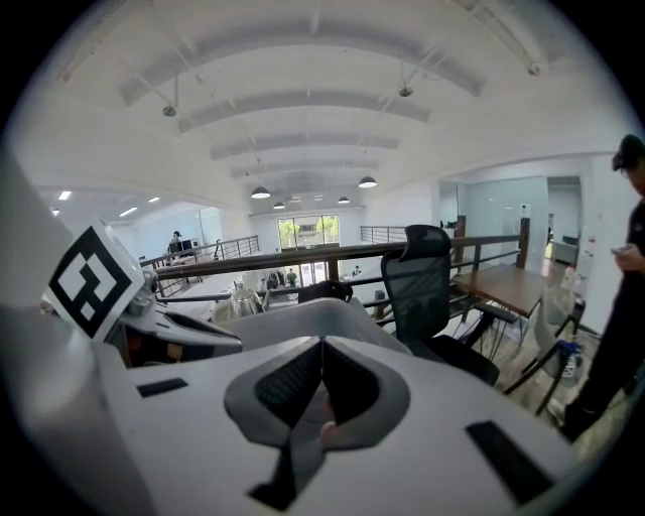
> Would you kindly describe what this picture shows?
It is a fisheye view of a bright, white office space with an arched ceiling, seen from a gripper, with chairs and a table by a railing and a person standing at the right.
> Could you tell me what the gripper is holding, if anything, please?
Nothing that I can see.
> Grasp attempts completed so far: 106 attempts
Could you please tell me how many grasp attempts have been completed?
106 attempts.
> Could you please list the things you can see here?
I can see a mesh office chair, a wooden table, railings, hanging lamps, a person in dark clothes, a black-and-white marker and part of a gripper.
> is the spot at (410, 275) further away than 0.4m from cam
Yes
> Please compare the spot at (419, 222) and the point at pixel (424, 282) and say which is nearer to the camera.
The point at pixel (424, 282)
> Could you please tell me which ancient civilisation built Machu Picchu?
Machu Picchu was built by the Inca civilisation.
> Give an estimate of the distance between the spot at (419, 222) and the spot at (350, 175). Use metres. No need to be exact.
3.3m
